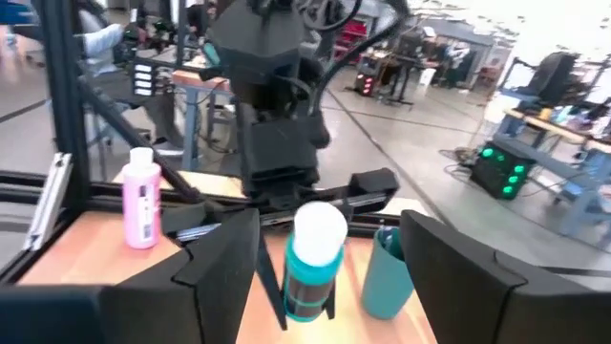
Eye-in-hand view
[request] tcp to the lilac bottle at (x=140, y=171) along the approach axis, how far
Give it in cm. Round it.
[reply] About 32 centimeters, forward only.
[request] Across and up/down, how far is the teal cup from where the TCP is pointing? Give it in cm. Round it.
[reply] That's 11 centimeters right and 25 centimeters down.
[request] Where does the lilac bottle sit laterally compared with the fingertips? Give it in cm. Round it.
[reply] Close to 25 centimeters left.
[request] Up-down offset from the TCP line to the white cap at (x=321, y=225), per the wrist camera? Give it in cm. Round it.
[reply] Offset is 3 centimeters down.
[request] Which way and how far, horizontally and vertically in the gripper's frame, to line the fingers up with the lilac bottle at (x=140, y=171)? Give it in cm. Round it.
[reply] It's 25 centimeters left and 10 centimeters down in the gripper's frame.
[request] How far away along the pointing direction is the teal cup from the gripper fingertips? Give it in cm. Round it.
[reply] It's 25 centimeters.
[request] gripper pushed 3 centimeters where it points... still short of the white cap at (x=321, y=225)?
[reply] yep
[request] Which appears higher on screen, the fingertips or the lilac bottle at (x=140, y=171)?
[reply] In the image, the lilac bottle at (x=140, y=171) appears higher than the fingertips.
